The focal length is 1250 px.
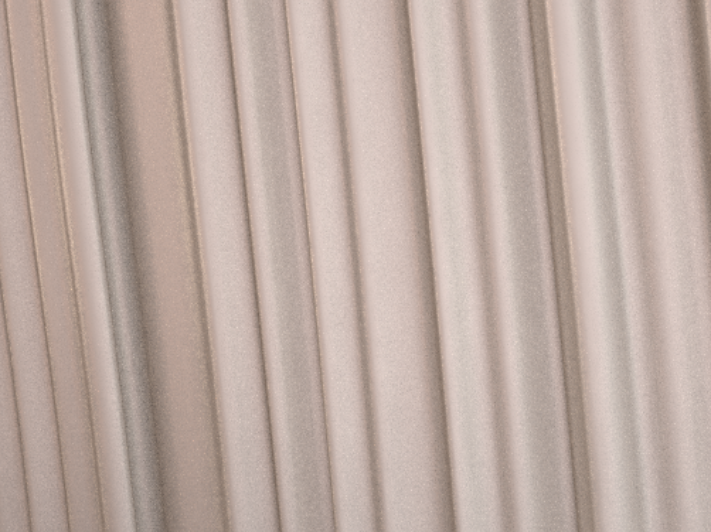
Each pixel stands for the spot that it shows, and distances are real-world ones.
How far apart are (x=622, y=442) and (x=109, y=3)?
61cm

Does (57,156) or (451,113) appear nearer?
(451,113)

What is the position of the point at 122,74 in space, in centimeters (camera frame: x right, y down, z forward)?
(-21, -17, 112)

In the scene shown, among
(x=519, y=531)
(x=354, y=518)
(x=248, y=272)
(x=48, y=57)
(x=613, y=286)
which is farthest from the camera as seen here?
(x=48, y=57)

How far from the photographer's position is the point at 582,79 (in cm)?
84

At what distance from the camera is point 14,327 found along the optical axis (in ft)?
4.04

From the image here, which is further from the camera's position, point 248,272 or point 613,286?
point 248,272

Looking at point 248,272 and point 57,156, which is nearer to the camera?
point 248,272

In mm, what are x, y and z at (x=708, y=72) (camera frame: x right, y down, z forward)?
(222, -121, 783)

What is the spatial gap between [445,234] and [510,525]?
0.72ft

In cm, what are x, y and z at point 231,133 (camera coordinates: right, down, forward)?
(-10, -11, 105)

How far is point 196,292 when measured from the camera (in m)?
1.09

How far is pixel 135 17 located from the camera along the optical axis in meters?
1.10

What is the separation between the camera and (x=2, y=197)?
122cm

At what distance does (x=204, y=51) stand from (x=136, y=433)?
369mm

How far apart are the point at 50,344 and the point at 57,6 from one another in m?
0.32

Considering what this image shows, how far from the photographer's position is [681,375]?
2.75 ft

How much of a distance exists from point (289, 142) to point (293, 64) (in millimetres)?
84

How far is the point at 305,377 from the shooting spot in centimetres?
104

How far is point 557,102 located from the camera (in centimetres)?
85

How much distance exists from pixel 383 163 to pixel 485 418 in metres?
0.21

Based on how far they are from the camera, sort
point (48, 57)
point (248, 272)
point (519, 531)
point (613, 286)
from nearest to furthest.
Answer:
point (613, 286), point (519, 531), point (248, 272), point (48, 57)

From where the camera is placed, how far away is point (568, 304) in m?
0.87
